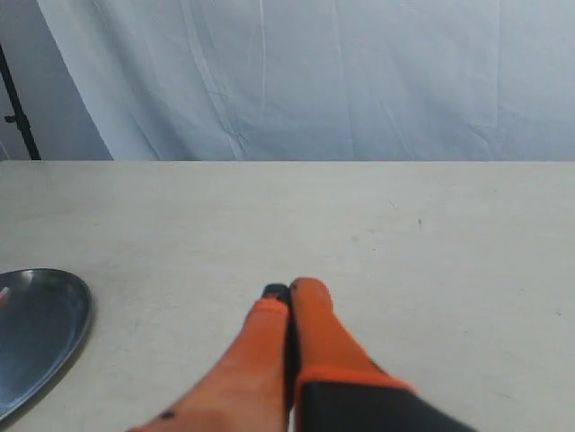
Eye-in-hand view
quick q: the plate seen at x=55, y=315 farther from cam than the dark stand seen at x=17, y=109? No
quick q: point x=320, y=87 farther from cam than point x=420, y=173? Yes
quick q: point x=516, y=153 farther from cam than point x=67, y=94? No
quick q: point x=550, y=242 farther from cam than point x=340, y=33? No
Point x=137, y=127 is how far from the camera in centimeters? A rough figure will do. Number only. 101
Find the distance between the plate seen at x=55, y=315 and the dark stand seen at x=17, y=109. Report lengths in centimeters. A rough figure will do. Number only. 71
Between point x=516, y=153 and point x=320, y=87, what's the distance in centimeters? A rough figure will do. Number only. 35
